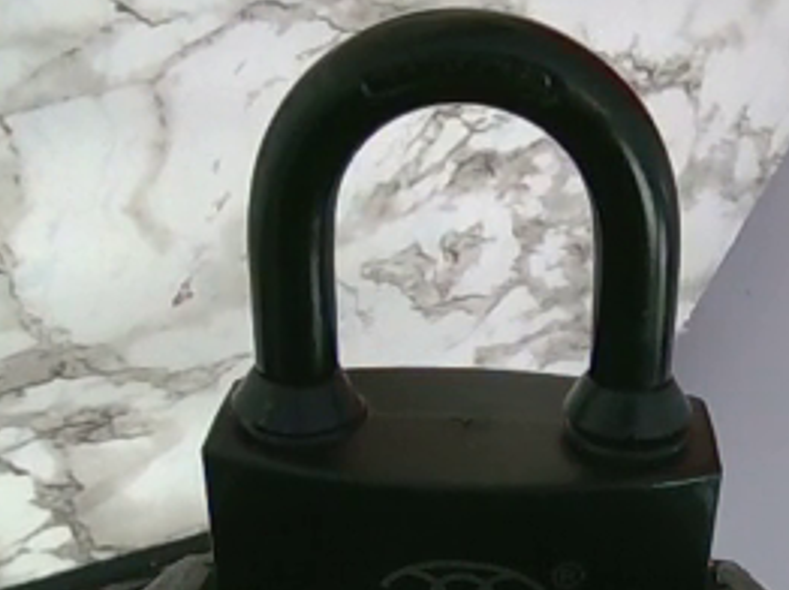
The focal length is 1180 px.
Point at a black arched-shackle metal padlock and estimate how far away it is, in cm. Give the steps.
Pixel: (465, 552)
Edges: (215, 424), (709, 424)
Span in the image = 709 - 215 = 494 px
Physical span ≈ 5.1 cm
Depth = focal length × physical span / span in the image = 1180 × 5.1 / 494 = 12.2 cm
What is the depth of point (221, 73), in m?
0.31
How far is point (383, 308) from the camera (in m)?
0.44
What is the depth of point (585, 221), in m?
0.53
